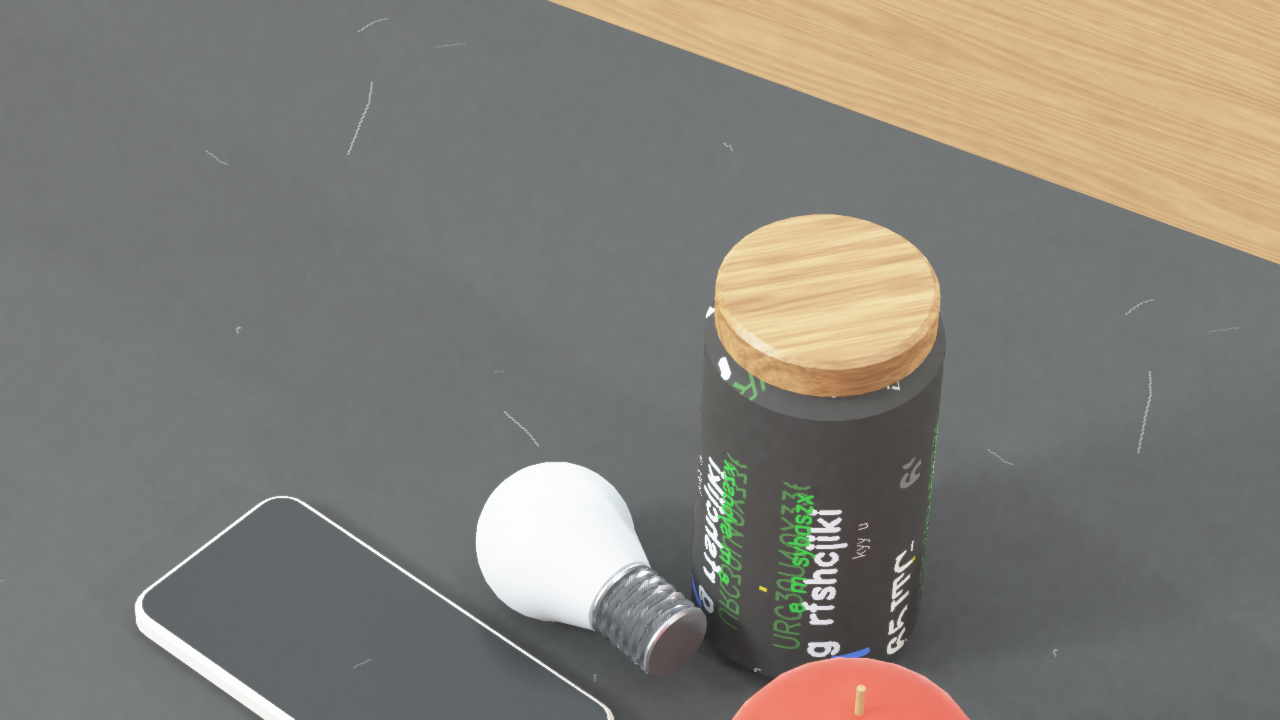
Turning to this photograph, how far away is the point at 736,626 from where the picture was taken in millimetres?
1440

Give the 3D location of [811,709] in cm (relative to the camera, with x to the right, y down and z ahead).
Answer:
(4.9, 9.9, 134.6)

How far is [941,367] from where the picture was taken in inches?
54.61

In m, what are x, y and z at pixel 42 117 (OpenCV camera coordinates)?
(-0.205, -0.083, 1.630)

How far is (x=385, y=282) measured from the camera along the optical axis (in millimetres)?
1576

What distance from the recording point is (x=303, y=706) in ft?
4.693

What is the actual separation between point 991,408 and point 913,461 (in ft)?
0.489

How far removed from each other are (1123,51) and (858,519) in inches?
61.90

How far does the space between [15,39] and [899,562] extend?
0.416 meters

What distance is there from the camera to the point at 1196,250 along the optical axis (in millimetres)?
1597

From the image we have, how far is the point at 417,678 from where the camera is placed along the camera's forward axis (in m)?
1.440

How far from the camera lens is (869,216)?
5.266 ft

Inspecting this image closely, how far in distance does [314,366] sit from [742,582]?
0.637ft

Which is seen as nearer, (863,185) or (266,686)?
(266,686)

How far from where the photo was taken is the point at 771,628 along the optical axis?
56.37 inches

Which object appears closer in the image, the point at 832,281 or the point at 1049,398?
the point at 832,281

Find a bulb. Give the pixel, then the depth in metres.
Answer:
[583,565], 1.434 metres

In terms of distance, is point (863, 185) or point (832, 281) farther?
point (863, 185)
